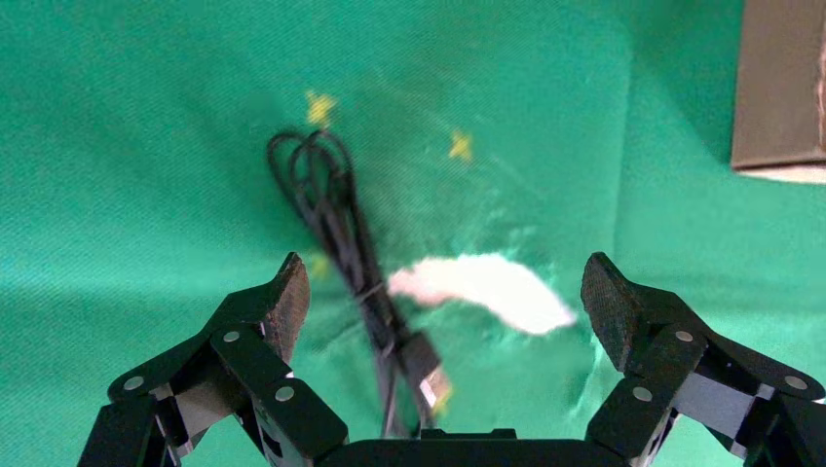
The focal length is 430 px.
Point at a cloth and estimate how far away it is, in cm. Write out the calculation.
Position in the image: (481, 290)
Edge pixels: (480, 306), (494, 252)
Size in the image = √((494 − 480)² + (306 − 252)²) = 56 px
Physical size ≈ 2.8 cm
Depth = focal length × physical size / size in the image = 430 × 2.8 / 56 = 21.5 cm
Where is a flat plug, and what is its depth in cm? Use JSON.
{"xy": [356, 264], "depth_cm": 19.5}
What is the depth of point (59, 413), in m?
0.168
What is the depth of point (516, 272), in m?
0.218
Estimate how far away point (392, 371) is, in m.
0.203
